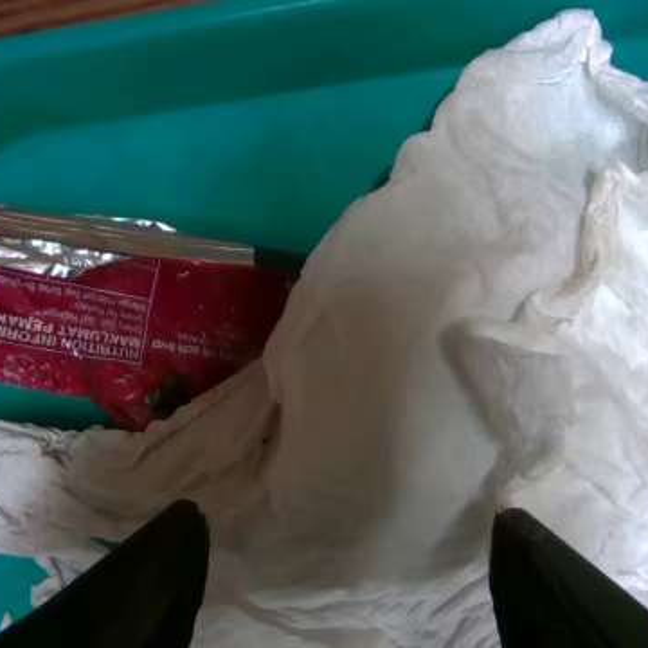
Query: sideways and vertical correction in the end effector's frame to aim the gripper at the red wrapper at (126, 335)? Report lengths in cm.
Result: left: 3.8, up: 2.6
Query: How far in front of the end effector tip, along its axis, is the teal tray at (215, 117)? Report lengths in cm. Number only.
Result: 6.4
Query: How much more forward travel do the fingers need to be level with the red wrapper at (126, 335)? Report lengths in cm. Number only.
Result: 2.0
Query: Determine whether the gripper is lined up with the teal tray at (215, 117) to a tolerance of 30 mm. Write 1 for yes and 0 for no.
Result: 0
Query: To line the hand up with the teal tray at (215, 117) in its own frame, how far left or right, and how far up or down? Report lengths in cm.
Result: left: 2.9, up: 5.7
